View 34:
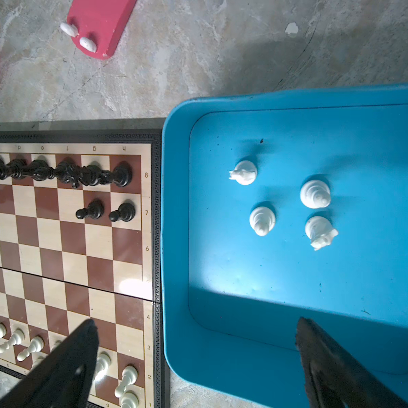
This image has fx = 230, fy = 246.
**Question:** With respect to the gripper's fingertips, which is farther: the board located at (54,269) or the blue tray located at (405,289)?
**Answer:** board

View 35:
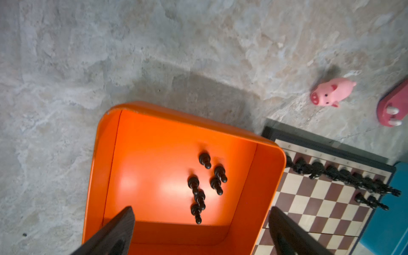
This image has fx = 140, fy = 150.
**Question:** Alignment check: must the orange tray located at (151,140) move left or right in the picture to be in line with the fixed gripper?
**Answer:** right

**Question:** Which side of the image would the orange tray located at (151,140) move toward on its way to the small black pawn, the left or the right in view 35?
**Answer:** right

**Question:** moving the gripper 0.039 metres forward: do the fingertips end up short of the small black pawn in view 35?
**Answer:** Yes

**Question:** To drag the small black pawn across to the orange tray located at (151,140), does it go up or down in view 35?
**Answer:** up

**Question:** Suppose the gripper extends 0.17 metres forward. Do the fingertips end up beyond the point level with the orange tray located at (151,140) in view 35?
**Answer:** Yes

